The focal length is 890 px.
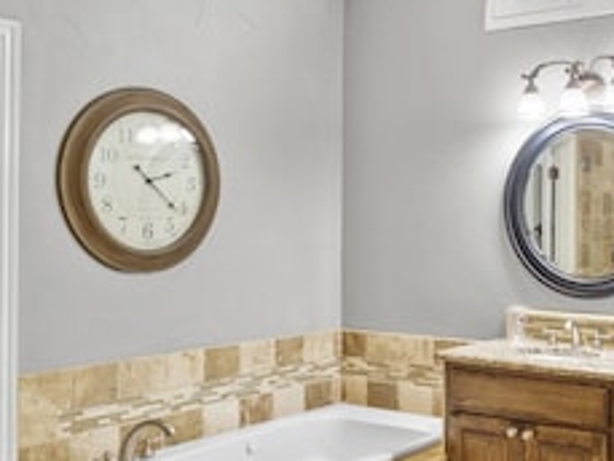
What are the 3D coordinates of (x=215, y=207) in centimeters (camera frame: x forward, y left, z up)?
(398, 37, 10)

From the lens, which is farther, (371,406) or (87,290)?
(371,406)

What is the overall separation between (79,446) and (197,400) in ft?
1.75

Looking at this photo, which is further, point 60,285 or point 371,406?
point 371,406

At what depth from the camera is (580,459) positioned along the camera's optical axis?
3066 mm

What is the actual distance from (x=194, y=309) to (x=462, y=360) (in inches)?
46.6

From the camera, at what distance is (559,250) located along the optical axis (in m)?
3.75

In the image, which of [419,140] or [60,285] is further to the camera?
[419,140]

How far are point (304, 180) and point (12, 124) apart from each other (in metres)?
1.46

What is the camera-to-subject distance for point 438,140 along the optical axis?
4177mm

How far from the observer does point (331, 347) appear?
14.8ft

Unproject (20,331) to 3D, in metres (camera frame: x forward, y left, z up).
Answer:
(3.38, 0.98, -0.36)

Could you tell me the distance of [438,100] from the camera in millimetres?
4184

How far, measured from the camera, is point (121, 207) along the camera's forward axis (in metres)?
3.66

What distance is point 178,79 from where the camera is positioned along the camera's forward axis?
3.86 m

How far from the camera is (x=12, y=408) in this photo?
335 centimetres

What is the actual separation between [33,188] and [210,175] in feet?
2.55

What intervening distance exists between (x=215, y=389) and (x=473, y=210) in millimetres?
1389

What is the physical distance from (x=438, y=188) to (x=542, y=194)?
0.56 m

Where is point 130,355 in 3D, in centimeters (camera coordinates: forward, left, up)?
(368, 67, -49)
